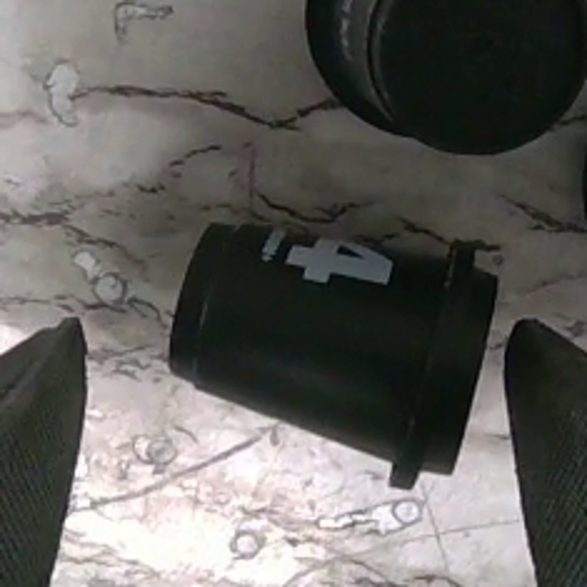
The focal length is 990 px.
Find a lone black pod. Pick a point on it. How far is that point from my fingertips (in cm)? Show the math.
Where the fingertips would meet: pixel (272, 354), depth ≈ 14.9 cm
Lone black pod: pixel (335, 343), depth ≈ 13.4 cm
Ahead = object depth - fingertip depth = 13.4 - 14.9 = -1.5 cm
Right of the fingertips ≈ 0.9 cm
Down from the fingertips ≈ -0.3 cm
Total distance = √(ahead² + right² + down²) = √((-1.5)² + 0.9² + (-0.3)²) = 1.8 cm
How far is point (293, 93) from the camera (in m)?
0.151
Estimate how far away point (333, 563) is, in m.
0.174
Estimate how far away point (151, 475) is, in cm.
16.9
